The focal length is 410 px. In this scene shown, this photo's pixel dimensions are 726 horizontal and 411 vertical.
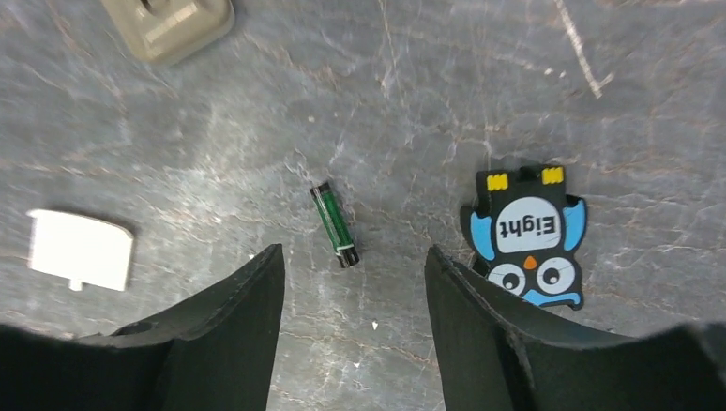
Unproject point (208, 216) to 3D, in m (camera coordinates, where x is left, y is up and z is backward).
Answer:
(0.078, -0.005, -0.202)

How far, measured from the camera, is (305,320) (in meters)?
0.210

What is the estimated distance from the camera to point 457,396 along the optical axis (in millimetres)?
102

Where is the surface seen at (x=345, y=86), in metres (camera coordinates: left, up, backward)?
(0.008, 0.057, -0.193)

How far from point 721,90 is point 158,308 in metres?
0.298

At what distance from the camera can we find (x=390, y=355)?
213mm

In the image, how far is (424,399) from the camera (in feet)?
0.711

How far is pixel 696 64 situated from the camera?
7.55 inches

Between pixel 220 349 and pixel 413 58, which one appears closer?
pixel 220 349

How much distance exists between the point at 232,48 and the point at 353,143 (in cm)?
7.3

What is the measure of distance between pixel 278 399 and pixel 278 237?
0.292 feet

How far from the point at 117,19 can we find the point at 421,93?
13.8 centimetres

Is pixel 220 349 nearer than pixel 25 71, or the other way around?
pixel 220 349

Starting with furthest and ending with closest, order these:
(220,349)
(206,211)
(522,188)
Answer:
(206,211) > (522,188) > (220,349)

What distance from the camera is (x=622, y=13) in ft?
0.618

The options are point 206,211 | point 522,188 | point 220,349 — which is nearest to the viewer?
point 220,349

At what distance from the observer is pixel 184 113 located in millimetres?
195

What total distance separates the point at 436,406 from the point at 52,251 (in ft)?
0.708

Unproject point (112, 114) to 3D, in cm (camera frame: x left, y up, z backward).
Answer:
(12.2, 4.5, -19.5)

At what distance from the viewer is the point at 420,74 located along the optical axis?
0.192m

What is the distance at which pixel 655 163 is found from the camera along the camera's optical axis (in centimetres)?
19.9

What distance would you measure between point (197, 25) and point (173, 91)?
3.7 centimetres
